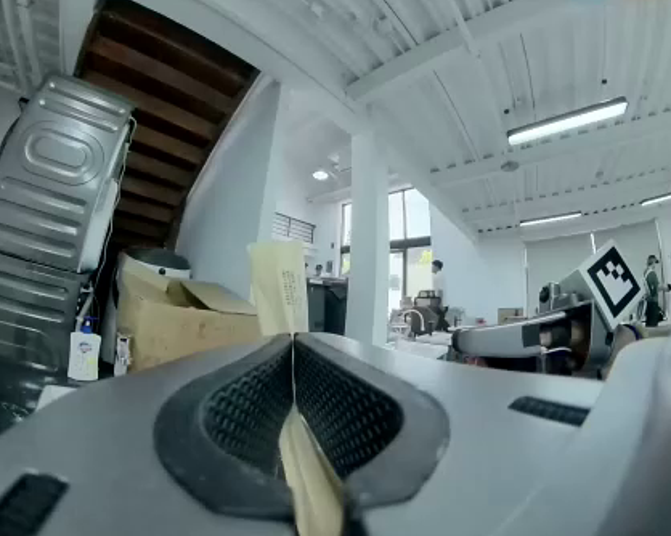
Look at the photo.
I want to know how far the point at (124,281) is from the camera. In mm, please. ~781 millimeters
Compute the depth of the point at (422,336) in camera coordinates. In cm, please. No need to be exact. ~289 centimeters
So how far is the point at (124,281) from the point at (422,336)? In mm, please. ~2918 millimeters
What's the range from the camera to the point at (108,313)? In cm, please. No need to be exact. ~127 centimeters
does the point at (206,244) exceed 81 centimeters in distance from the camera yep
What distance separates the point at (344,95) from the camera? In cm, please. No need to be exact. ~158 centimeters
